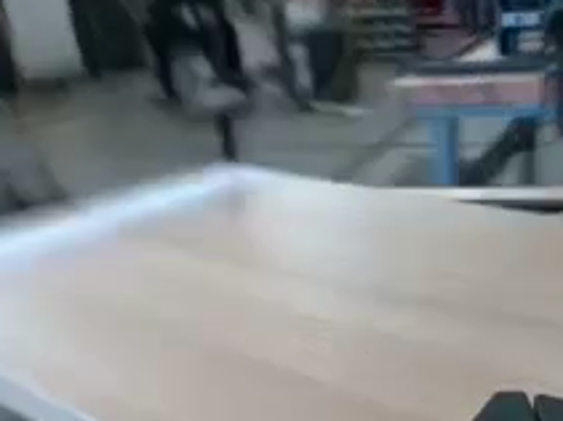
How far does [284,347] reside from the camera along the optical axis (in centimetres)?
25.9

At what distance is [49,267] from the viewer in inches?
14.06

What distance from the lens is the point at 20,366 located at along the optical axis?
0.890 ft

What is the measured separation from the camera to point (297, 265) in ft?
1.076

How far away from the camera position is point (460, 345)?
24.3cm

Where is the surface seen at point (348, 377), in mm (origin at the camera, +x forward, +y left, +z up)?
(236, -19, -46)

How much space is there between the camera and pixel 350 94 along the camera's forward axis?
6.152m

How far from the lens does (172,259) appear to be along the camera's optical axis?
1.142 feet

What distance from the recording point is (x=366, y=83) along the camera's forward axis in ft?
20.088

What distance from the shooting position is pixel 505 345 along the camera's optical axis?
0.238 meters
